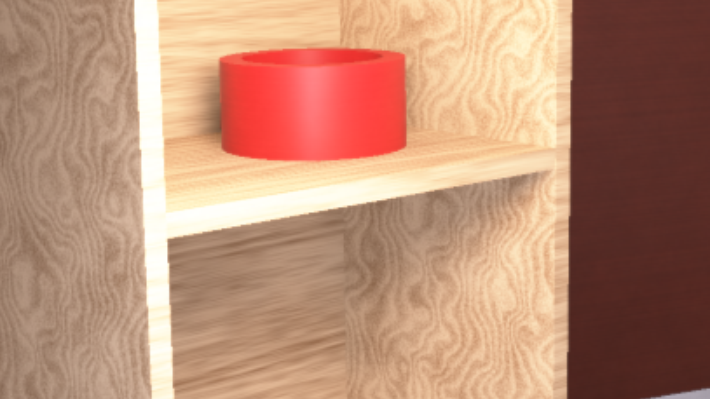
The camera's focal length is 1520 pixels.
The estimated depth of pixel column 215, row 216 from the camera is 665 millimetres.
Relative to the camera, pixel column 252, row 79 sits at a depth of 776 millimetres.
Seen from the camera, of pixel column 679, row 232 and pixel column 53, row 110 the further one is pixel column 679, row 232.
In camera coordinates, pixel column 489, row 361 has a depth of 863 millimetres.
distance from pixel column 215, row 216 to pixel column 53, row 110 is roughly 92 millimetres
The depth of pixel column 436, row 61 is 863 millimetres.
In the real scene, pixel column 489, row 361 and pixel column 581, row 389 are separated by 822 millimetres, point to point.
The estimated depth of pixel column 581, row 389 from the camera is 1659 millimetres.
